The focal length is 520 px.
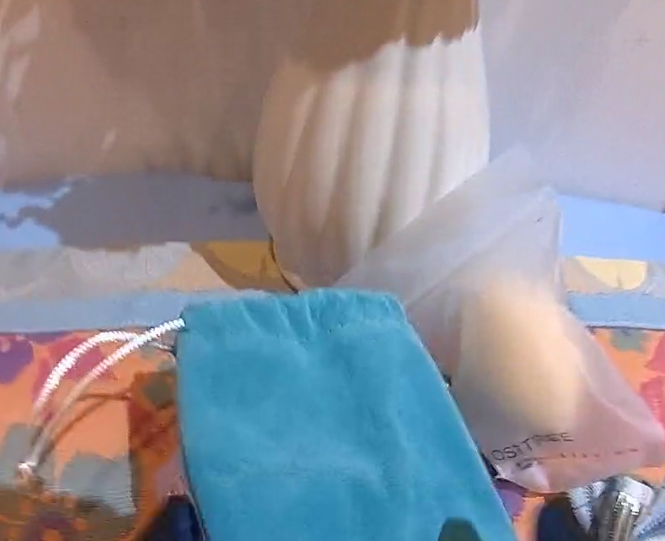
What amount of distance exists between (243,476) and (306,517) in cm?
1.6

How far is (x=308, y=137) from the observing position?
0.546 feet

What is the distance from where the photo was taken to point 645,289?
250 mm

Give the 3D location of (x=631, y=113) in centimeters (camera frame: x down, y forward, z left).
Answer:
(-10.8, 27.9, -18.4)

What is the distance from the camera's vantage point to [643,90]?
0.267 m

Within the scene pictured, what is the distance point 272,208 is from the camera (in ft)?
0.637

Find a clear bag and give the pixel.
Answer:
[538, 375]

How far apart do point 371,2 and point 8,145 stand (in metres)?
0.236

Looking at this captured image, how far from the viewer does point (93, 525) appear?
136 millimetres

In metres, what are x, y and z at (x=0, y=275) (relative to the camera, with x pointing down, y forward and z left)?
(-0.005, 0.215, 0.161)

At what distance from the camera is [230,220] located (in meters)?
0.259

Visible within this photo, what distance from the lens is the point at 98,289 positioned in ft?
0.692

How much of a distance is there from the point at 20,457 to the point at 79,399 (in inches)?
1.21

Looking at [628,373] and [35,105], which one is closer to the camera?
[628,373]

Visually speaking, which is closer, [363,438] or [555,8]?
[363,438]

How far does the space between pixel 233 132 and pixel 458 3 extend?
164mm

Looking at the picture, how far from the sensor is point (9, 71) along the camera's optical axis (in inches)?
9.19

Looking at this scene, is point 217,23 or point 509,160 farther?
point 217,23
